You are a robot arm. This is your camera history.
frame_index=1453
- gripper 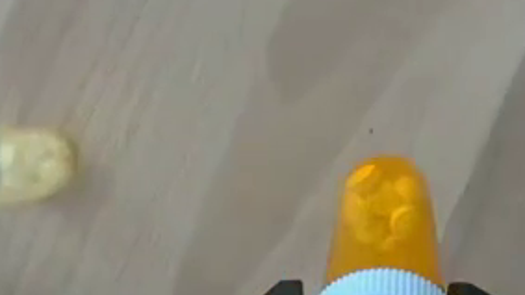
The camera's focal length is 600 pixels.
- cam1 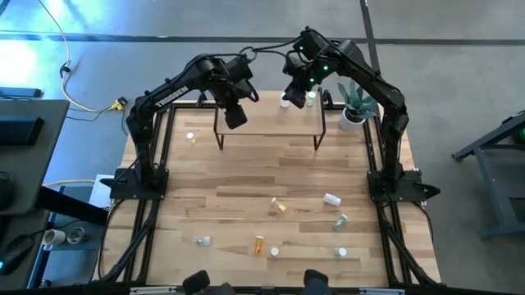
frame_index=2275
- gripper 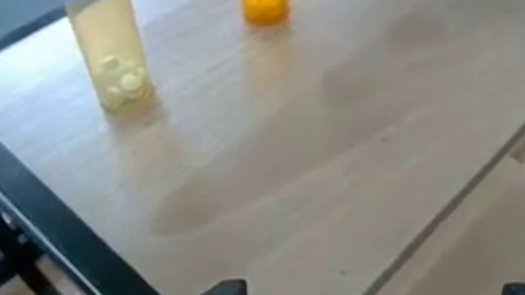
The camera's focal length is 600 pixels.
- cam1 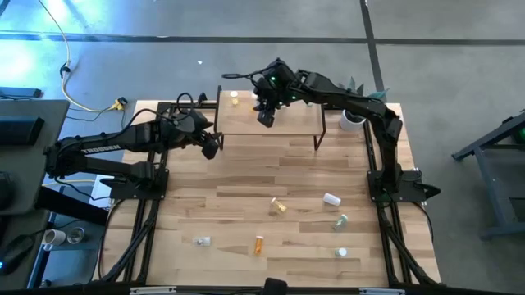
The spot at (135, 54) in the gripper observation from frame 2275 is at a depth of 24.6 cm.
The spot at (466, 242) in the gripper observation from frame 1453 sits 33.7 cm from the camera.
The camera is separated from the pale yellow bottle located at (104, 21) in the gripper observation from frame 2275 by 22.6 cm.
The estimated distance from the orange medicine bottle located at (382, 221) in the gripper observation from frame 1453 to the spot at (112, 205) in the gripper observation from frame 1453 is 12.3 cm.
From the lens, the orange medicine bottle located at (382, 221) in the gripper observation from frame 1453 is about 11.0 cm away.
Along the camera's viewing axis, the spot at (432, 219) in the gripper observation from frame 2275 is 20.9 cm out.
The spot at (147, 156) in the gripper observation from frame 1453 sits 20.7 cm from the camera.
